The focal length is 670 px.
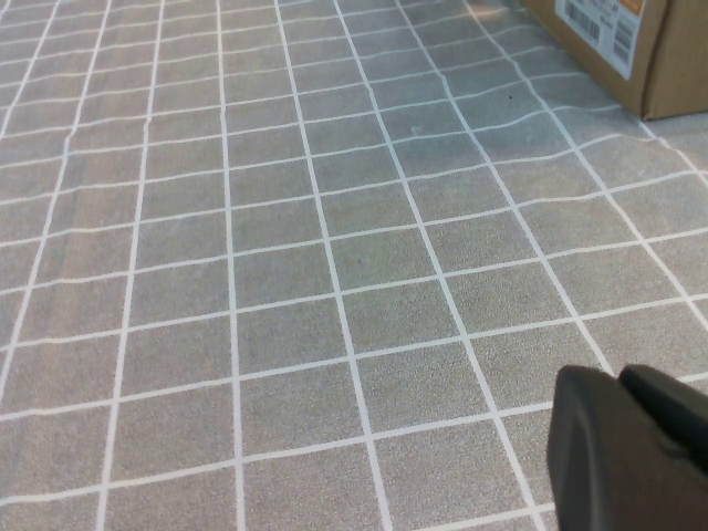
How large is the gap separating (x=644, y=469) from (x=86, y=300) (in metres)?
0.293

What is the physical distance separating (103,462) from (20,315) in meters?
0.103

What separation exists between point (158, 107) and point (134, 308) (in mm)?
194

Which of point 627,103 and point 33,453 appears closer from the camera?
point 33,453

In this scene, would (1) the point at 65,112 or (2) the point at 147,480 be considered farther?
(1) the point at 65,112

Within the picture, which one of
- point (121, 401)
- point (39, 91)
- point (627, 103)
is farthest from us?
point (39, 91)

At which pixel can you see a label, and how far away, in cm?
[620,38], 39.4 cm

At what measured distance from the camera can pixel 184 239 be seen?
350mm

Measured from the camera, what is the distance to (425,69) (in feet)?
1.511

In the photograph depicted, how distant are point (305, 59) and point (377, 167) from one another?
0.502 ft

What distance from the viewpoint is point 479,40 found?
1.588 feet

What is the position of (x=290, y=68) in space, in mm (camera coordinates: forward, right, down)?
(482, -43, -152)

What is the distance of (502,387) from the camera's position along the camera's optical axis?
0.861 ft

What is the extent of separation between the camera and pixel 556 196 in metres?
0.347

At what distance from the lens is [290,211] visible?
358 millimetres

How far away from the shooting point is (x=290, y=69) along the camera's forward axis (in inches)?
18.90

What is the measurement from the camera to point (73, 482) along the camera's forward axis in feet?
0.817

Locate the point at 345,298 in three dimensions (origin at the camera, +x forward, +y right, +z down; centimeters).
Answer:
(30.7, -0.2, 0.8)
